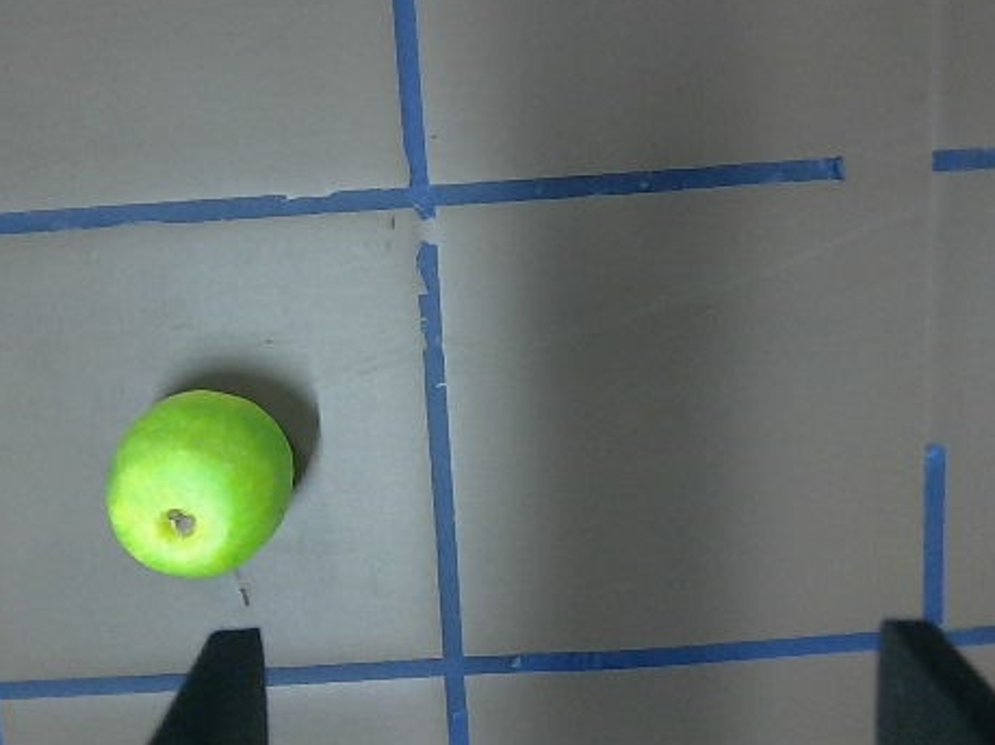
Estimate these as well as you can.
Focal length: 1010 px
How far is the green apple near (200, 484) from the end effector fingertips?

294 mm

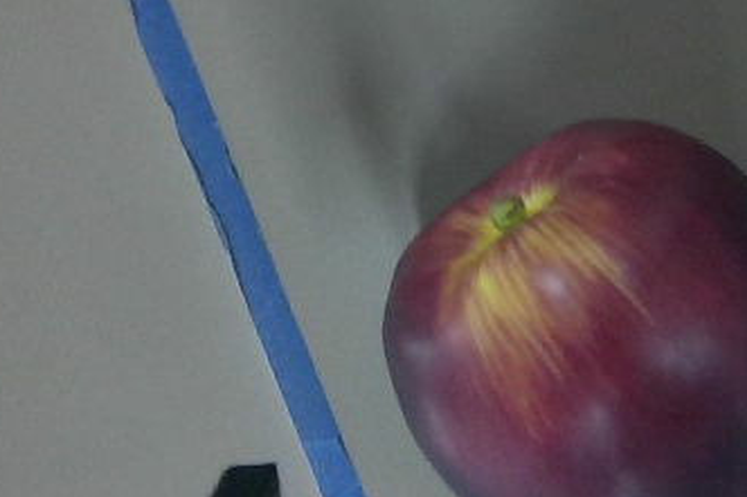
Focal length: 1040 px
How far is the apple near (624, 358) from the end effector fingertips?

19 mm

